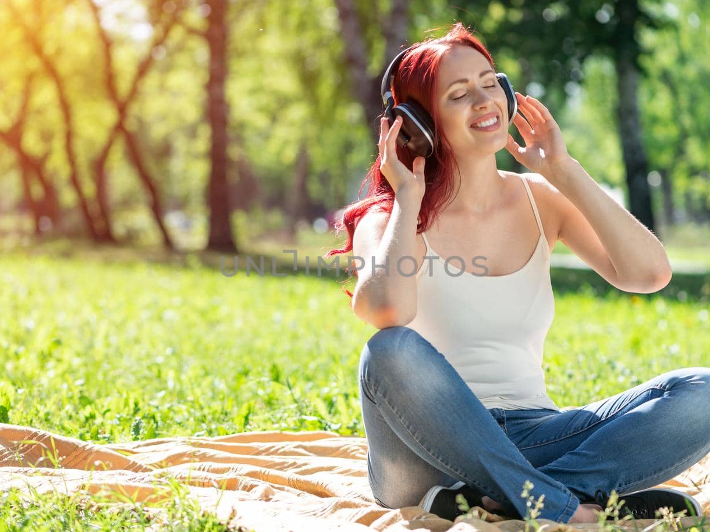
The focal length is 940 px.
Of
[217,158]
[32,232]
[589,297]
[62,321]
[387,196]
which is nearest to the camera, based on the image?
[387,196]

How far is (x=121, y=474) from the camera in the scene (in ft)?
11.4

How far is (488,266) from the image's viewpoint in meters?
3.47

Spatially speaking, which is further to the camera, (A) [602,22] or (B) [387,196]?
(A) [602,22]

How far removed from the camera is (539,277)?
3.48 meters

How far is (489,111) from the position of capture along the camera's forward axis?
3.43 meters

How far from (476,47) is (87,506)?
2.15 metres

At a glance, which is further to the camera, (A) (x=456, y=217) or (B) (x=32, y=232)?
(B) (x=32, y=232)

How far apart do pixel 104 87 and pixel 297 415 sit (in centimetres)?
2309

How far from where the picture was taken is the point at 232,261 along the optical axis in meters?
16.3

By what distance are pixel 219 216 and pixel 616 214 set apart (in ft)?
50.2

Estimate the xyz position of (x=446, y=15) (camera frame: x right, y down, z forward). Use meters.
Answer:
(1.74, -4.75, 17.93)

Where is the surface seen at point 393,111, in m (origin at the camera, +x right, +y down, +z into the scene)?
(0.14, -0.58, 3.52)

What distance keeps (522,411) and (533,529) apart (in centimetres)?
54

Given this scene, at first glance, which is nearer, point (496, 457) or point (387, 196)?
point (496, 457)

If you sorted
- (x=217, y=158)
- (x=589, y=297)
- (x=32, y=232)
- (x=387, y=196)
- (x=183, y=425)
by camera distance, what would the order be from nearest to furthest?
(x=387, y=196), (x=183, y=425), (x=589, y=297), (x=217, y=158), (x=32, y=232)

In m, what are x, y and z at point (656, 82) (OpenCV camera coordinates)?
(8.16, -4.96, 25.56)

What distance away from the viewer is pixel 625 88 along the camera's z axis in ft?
53.8

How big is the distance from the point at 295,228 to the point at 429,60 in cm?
2875

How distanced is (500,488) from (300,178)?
100ft

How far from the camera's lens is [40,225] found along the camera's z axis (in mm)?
32681

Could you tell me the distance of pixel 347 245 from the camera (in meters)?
3.66

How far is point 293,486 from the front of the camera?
3.67 m
